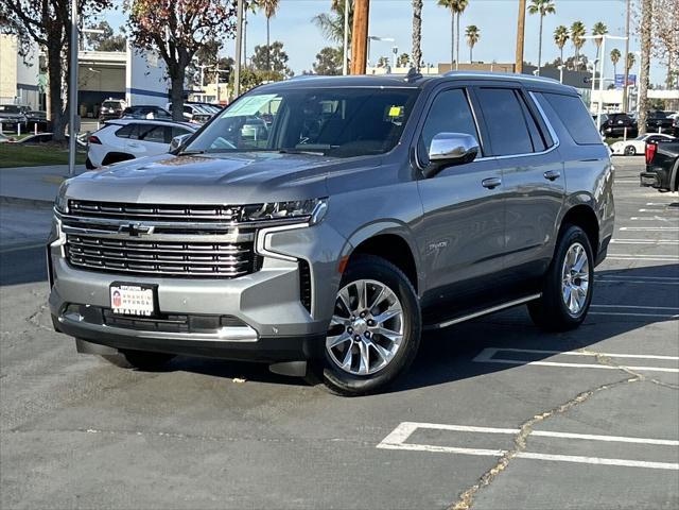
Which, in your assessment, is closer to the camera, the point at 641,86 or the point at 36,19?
the point at 36,19

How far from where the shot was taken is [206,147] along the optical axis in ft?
22.7

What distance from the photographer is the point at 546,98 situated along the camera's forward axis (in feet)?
26.8

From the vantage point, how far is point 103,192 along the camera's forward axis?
564 cm

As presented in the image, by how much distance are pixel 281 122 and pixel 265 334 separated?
6.58 ft

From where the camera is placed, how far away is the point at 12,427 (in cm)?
556

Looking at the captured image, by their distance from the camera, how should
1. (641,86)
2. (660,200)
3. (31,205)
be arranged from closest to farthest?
(31,205)
(660,200)
(641,86)

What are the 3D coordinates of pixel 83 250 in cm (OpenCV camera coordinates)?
(-153, -3, 581)

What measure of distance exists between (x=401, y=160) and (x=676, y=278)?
6149 millimetres

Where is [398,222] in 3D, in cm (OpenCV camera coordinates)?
(37, -20, 605)

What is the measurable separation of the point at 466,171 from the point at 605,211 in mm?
2423

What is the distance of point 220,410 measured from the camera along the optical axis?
584cm

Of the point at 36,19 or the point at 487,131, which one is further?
the point at 36,19

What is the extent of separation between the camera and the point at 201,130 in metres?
7.33

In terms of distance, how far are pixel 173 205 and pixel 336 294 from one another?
1058 mm

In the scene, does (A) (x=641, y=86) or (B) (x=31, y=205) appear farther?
(A) (x=641, y=86)

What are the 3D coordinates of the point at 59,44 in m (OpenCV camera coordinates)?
(-10.06, -7.58, 34.97)

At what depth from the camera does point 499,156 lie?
23.7ft

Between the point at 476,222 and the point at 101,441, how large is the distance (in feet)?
9.83

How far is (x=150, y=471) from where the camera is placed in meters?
4.84

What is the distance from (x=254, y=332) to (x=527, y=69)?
74.2 metres

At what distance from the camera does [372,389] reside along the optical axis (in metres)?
6.02

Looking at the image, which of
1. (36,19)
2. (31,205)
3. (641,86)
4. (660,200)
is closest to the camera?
(31,205)
